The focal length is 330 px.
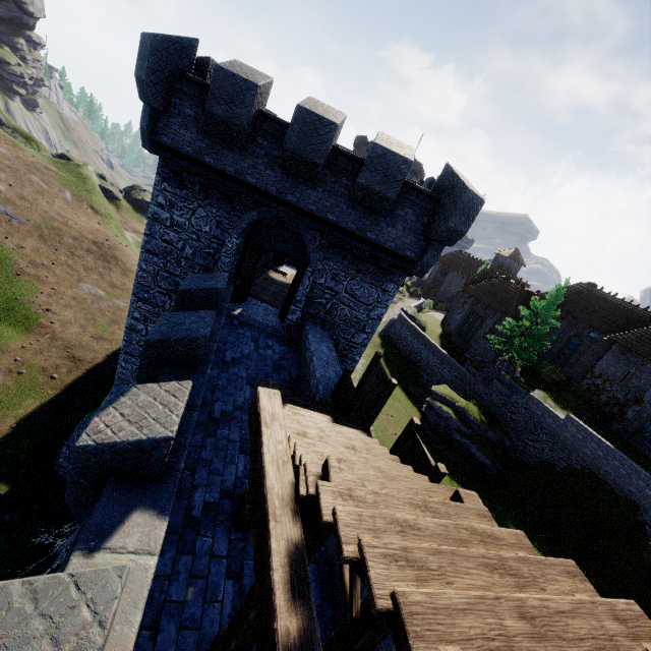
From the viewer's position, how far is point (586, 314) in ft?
102

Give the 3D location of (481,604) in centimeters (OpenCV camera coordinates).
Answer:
(77, 138, 161)

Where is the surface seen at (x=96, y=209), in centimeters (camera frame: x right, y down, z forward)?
(-2570, -1305, 3647)

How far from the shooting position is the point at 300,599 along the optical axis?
7.00 ft

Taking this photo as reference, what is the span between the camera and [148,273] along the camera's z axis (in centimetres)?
1303

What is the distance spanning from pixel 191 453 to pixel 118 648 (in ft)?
12.1

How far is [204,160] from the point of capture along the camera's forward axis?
10.8 meters

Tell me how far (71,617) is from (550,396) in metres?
33.2

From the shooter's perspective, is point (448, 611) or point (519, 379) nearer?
point (448, 611)

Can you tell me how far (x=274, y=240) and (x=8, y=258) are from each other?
24.8 metres

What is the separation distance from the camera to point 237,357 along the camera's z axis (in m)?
10.7

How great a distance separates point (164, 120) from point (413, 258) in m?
9.35

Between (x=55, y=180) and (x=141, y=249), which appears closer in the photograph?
(x=141, y=249)

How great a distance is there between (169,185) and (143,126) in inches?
71.9

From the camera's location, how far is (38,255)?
26516 millimetres

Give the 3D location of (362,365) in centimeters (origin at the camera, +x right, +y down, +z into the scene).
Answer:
(407, 440, 3566)

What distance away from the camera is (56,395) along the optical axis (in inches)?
715

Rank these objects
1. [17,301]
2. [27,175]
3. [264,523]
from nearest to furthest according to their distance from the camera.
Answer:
[264,523]
[17,301]
[27,175]

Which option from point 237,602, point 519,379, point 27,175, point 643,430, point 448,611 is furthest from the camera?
point 27,175

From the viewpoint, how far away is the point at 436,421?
2884 cm

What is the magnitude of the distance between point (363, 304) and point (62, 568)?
1057 centimetres

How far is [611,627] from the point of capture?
182 centimetres

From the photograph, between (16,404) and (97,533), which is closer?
(97,533)
